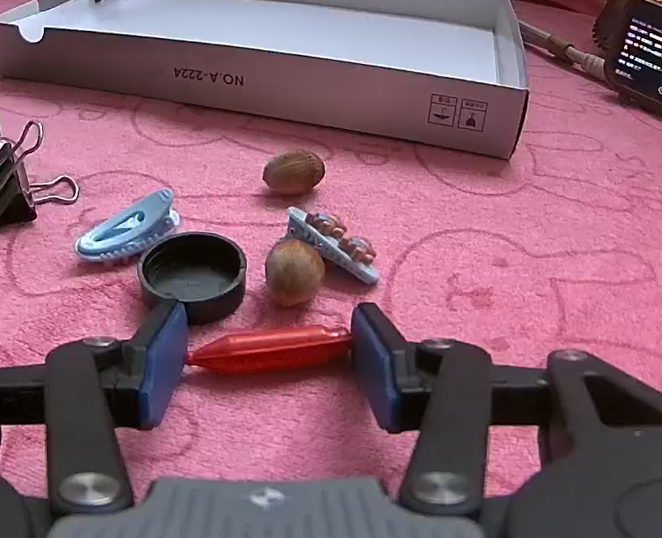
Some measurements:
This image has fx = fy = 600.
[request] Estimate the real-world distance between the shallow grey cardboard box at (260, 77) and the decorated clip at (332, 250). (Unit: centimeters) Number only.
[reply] 11.9
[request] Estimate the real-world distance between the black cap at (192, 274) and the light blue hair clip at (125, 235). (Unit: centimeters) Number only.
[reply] 2.7
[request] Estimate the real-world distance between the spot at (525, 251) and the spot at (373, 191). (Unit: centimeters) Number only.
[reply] 6.6
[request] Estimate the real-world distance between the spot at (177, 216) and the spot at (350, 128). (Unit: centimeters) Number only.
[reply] 10.7
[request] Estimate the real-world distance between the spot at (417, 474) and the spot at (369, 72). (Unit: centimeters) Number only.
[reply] 22.2
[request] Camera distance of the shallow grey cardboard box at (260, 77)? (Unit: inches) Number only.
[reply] 10.7
